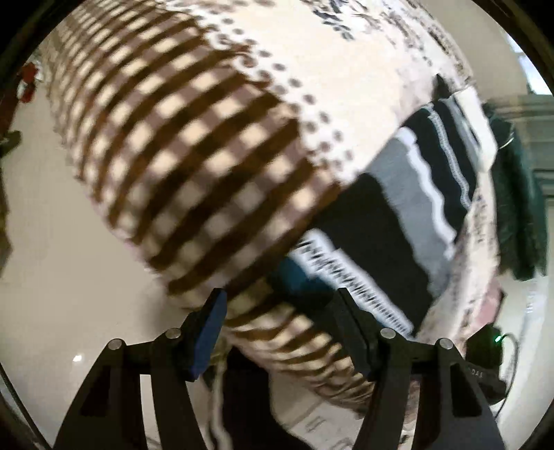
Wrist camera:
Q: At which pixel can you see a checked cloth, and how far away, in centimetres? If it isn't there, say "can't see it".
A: (194, 152), 14 centimeters
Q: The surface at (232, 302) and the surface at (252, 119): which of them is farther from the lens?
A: surface at (232, 302)
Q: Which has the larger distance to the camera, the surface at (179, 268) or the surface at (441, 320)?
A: surface at (441, 320)
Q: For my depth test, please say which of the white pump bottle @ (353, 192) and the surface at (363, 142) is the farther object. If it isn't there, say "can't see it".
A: can't see it
